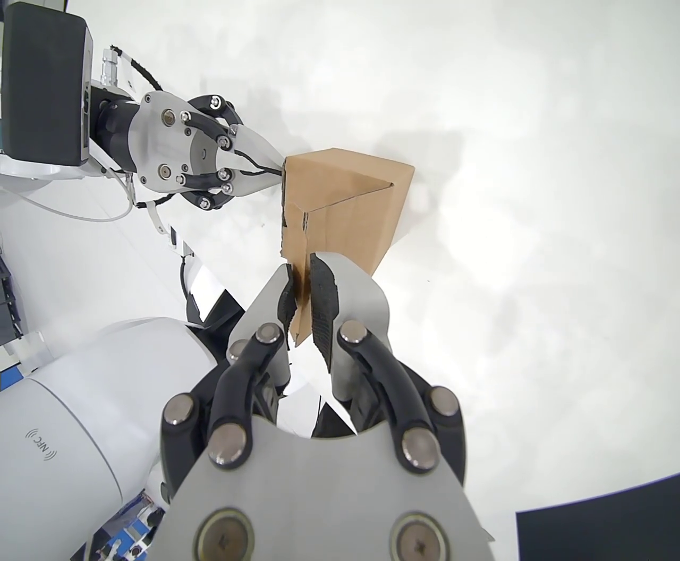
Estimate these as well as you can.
[request] What is the distance between the camera and point (246, 481)?
[reply] 0.054 meters
[request] Is point (107, 184) less than 0.82 meters from the camera? Yes or no?
[reply] no
[request] Who's closer to the camera, point (234, 170) or point (190, 311)?
[reply] point (234, 170)
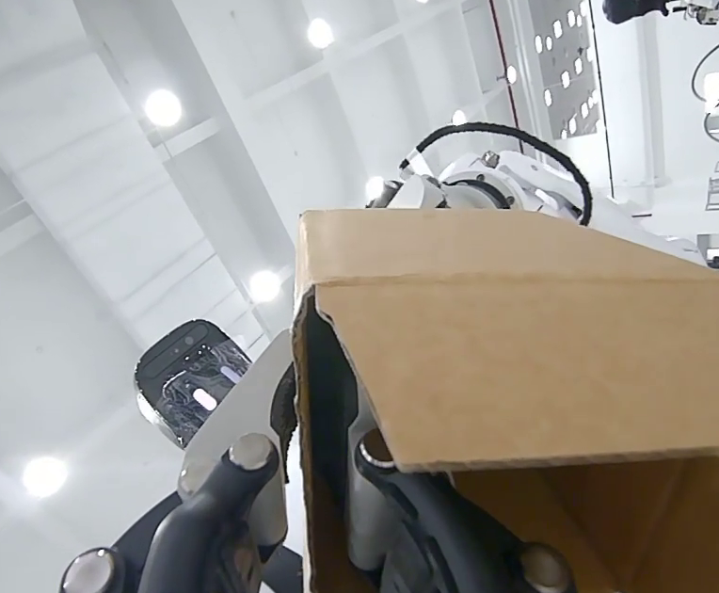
[request] What is the distance between the camera and point (170, 19)?
[reply] 3.173 meters
[request] Is point (314, 113) less than 2 meters from the camera? Yes or no?
[reply] no
[request] Who's closer to the camera, point (484, 31) or point (203, 35)?
[reply] point (203, 35)
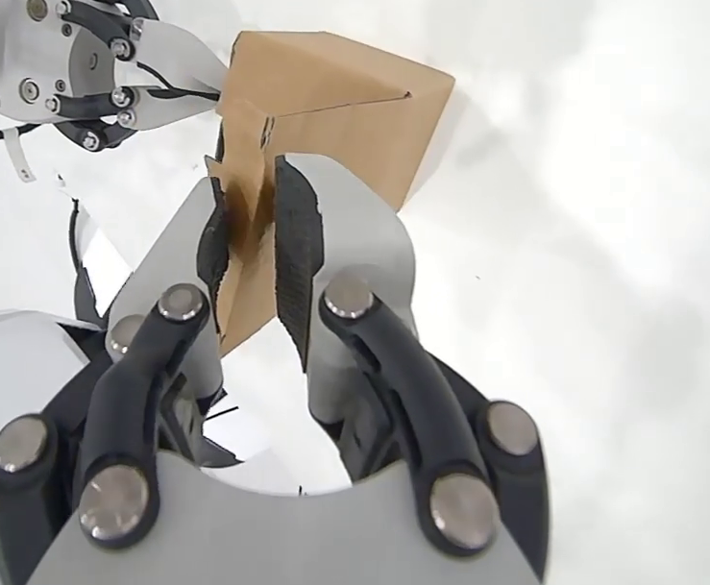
[request] What is the distance between the camera and point (567, 552)?
[reply] 0.320 meters
[request] Is point (57, 5) less than 0.12 meters from the camera? Yes or no?
[reply] no
[request] Who's closer to the camera, point (115, 410) or point (371, 225)?
[reply] point (115, 410)
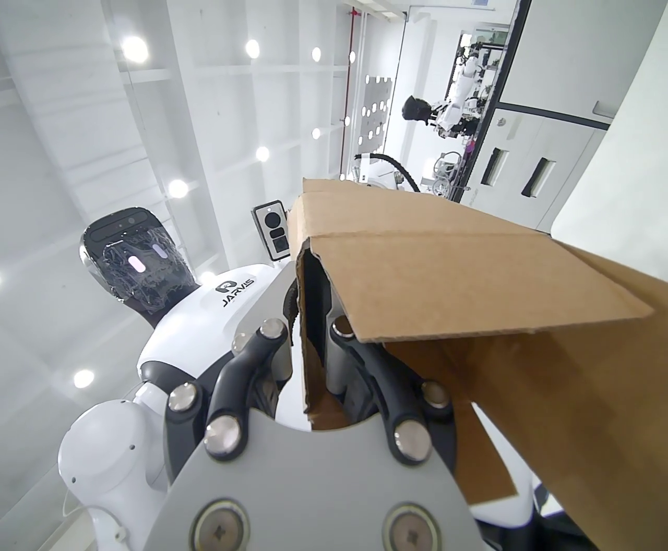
[request] What is the distance between the camera and point (448, 56)?
[reply] 5.013 meters
[request] Is point (199, 200) less than 2 meters from the camera? Yes or no?
[reply] no
[request] Who's closer to the camera, point (58, 243) or point (216, 69)?
[reply] point (58, 243)
